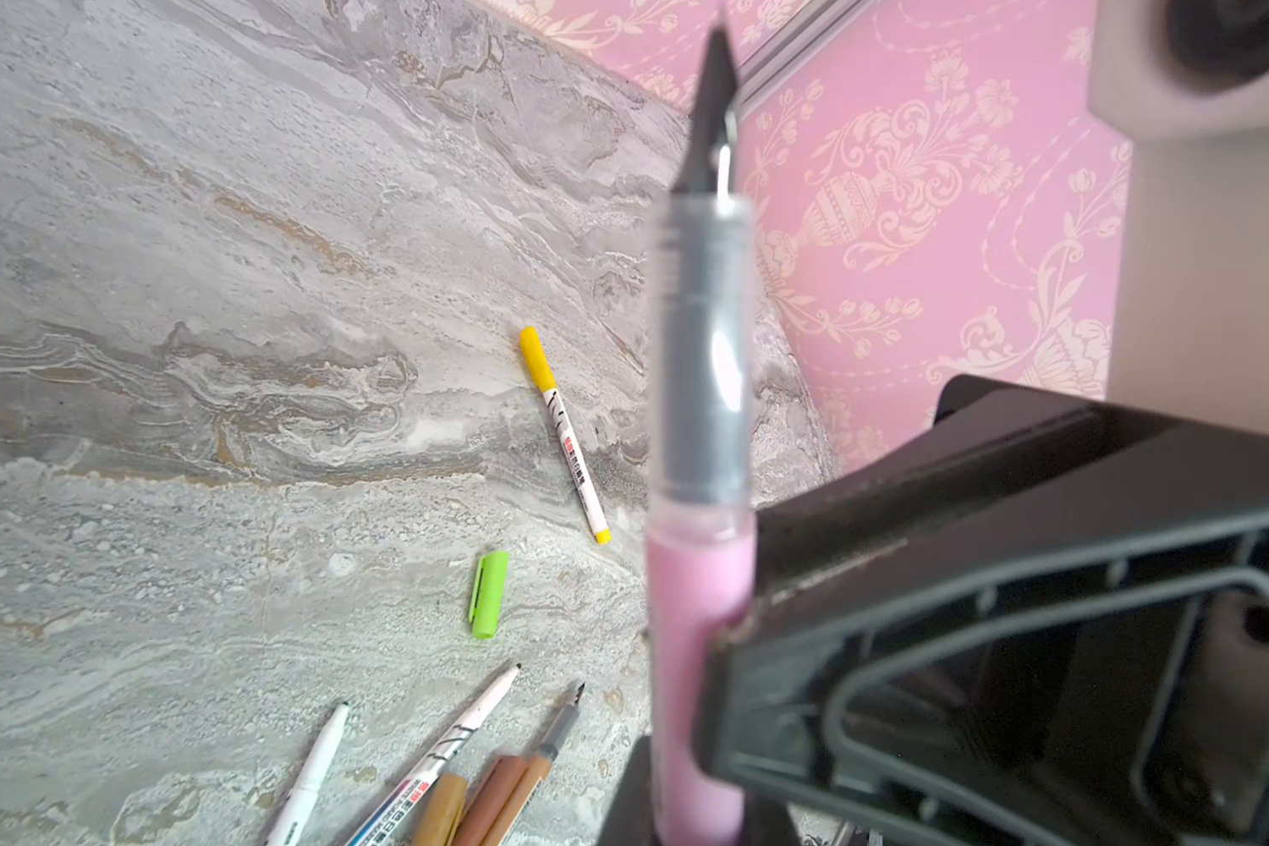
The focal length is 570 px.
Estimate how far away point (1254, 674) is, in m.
0.07
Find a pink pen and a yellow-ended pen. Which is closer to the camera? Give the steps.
Pink pen: pixel (699, 535), depth ≈ 5.7 cm
Yellow-ended pen: pixel (530, 334), depth ≈ 37.7 cm
Comparison: 5.7 < 37.7
Answer: pink pen
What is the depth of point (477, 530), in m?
0.31
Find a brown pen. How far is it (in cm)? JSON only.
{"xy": [501, 824], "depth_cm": 25.8}
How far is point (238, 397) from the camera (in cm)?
24.9
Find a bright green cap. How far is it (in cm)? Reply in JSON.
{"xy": [490, 570], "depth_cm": 30.0}
